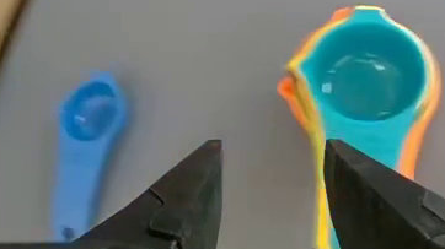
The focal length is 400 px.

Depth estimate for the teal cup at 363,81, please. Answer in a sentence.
The distance between the lens and the teal cup at 363,81 is 24.9 cm.
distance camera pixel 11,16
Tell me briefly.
Pixel 11,16 appears at a camera distance of 44.6 cm.
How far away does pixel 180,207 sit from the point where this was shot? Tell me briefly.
The range from the camera to pixel 180,207 is 7.0 cm.
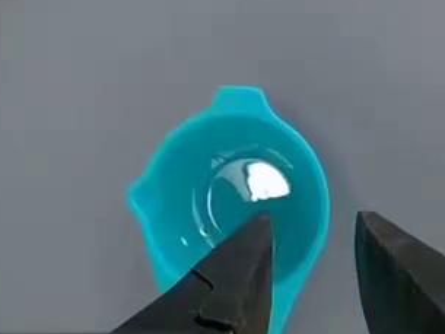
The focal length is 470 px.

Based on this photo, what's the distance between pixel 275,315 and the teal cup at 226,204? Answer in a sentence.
The estimated distance from the teal cup at 226,204 to pixel 275,315 is 4.6 cm.
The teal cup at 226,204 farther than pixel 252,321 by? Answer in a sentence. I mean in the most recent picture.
Seen from the camera, the teal cup at 226,204 lies further off than pixel 252,321 by about 11.6 cm.
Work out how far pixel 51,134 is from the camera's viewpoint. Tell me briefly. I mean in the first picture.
Looking through the camera, pixel 51,134 is about 37.4 cm away.
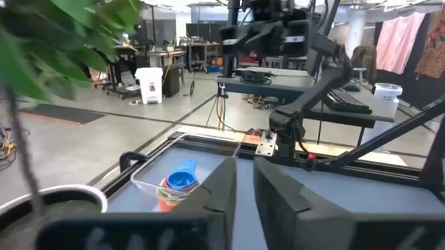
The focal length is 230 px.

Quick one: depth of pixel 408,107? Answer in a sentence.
The estimated depth of pixel 408,107 from the camera is 373.4 cm.
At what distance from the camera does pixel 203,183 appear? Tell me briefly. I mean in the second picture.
From the lens, pixel 203,183 is about 18.9 cm away.
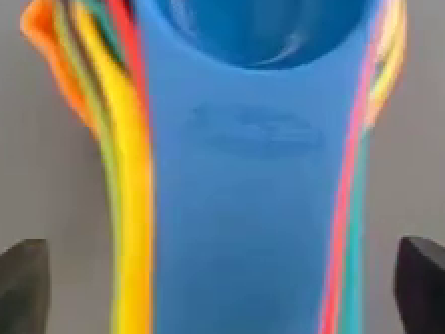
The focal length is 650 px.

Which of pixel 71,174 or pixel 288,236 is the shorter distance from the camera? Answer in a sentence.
The nearer to the camera, of pixel 71,174 and pixel 288,236, is pixel 288,236.
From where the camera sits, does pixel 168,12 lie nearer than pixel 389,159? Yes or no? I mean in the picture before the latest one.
No.
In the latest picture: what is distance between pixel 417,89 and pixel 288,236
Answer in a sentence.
In the real scene, pixel 417,89 and pixel 288,236 are separated by 13.2 cm, point to point.
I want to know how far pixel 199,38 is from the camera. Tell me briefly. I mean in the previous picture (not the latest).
The camera is separated from pixel 199,38 by 522.7 cm.
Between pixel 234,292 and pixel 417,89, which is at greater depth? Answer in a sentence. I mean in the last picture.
Measured from the camera, the farther of pixel 234,292 and pixel 417,89 is pixel 417,89.
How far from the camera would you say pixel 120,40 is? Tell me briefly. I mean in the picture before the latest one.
The depth of pixel 120,40 is 21.6 cm.
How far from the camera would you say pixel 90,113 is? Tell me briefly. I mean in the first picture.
The photo places pixel 90,113 at a depth of 34.7 cm.
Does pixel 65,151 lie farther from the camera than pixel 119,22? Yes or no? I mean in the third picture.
Yes.
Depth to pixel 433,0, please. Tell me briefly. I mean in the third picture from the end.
Looking through the camera, pixel 433,0 is about 18.8 cm away.
